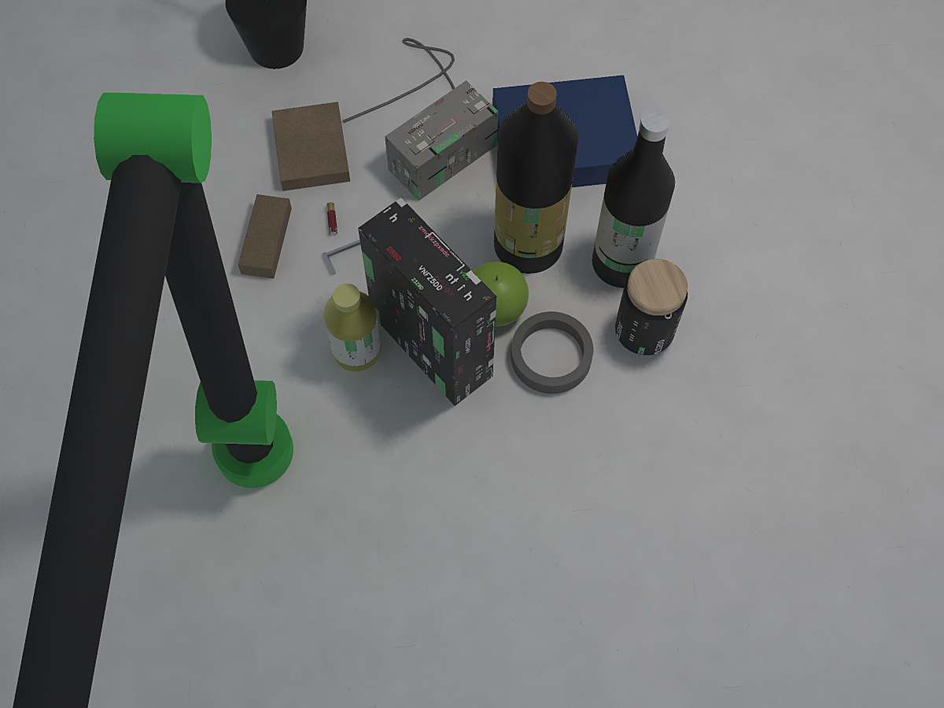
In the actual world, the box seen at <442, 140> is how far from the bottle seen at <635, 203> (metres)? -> ~0.29 metres
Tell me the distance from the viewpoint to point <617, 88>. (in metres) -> ~1.60 metres
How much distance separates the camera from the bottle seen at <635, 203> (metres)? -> ~1.36 metres
